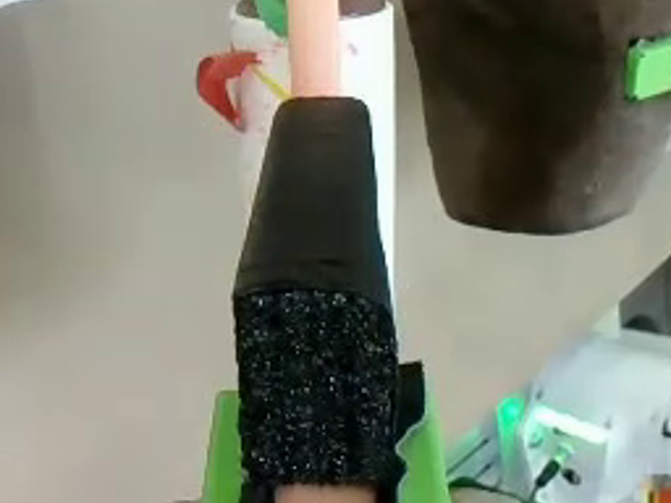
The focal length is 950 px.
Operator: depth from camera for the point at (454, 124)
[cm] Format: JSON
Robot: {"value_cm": 44.3}
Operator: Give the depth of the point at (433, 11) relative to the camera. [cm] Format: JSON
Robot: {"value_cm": 41.8}
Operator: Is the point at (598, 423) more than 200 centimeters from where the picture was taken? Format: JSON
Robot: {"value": false}
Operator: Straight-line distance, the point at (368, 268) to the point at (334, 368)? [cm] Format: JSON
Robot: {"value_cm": 1.6}
